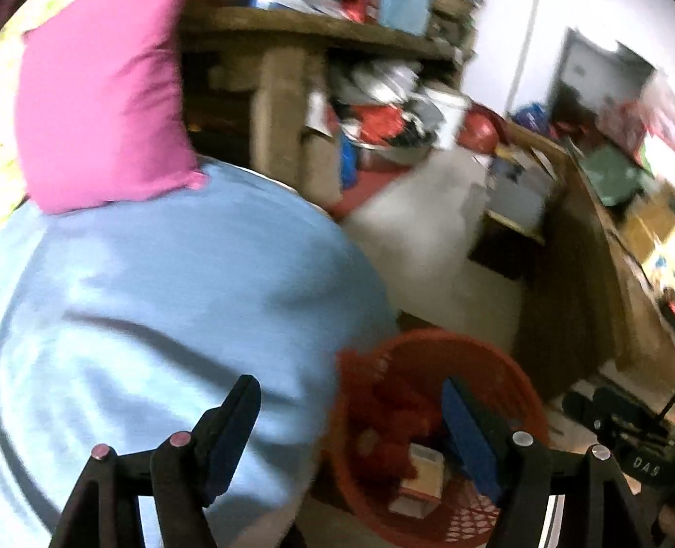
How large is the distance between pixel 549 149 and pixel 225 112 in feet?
6.054

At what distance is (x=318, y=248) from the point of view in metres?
0.314

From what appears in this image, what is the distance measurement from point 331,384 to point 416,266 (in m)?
0.695

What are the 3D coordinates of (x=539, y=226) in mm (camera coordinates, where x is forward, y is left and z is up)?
(765, -626, 166)

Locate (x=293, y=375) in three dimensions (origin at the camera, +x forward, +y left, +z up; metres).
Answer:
(0.219, 0.035, -0.078)

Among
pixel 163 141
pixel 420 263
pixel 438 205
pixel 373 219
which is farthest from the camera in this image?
pixel 438 205

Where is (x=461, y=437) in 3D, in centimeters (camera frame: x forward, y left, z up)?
(8.1, -4.1, -5.4)

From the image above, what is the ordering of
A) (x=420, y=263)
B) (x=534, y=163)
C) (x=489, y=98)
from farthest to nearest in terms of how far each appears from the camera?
(x=489, y=98) > (x=534, y=163) > (x=420, y=263)

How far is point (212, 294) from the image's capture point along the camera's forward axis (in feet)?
0.808

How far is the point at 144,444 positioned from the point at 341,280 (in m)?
0.235

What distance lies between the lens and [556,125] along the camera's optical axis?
2.263 ft

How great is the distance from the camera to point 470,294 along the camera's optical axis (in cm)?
82.6

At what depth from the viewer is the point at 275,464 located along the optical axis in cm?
17.5

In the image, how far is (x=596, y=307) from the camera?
309mm

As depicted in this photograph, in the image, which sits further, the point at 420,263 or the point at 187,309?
the point at 420,263

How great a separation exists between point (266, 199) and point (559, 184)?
94.3cm

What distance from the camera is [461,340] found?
0.312m

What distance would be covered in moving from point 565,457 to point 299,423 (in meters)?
0.191

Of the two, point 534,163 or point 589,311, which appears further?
point 534,163

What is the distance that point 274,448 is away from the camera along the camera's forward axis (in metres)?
0.182

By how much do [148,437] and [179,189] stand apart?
1.005 ft

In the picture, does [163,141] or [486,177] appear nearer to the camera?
[163,141]

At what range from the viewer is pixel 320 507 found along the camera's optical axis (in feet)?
1.400
